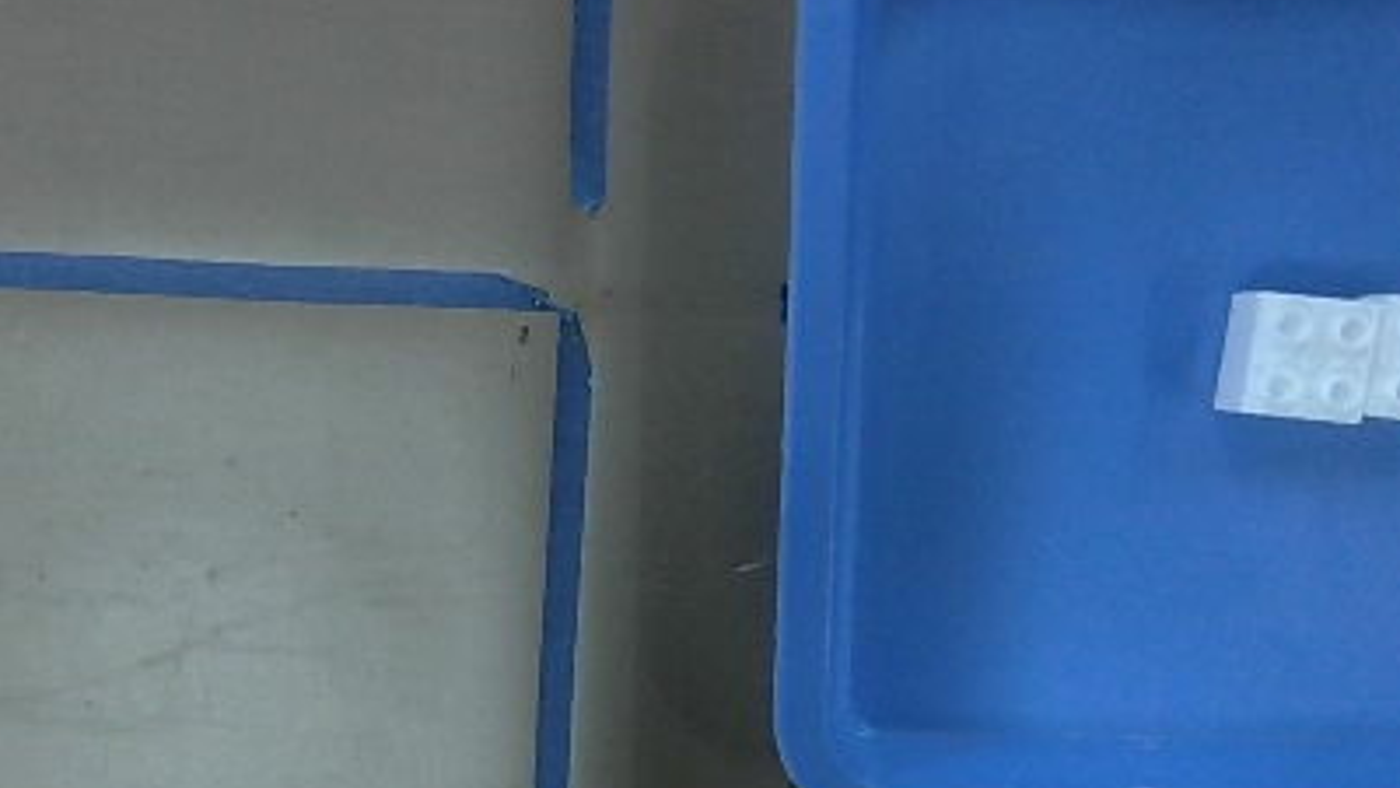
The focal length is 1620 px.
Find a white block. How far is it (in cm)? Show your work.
Position in the image: (1296, 351)
Opposite edges: (1228, 349), (1370, 365)
Size in the image = √((1370 − 1228)² + (365 − 349)²) = 143 px
Actual size ≈ 3.6 cm
Depth = focal length × actual size / size in the image = 1620 × 3.6 / 143 = 40.8 cm
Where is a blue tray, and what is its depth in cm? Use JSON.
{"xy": [1142, 64], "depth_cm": 43.4}
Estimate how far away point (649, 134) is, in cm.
44.5
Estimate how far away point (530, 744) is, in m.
0.48
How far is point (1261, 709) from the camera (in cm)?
46.5
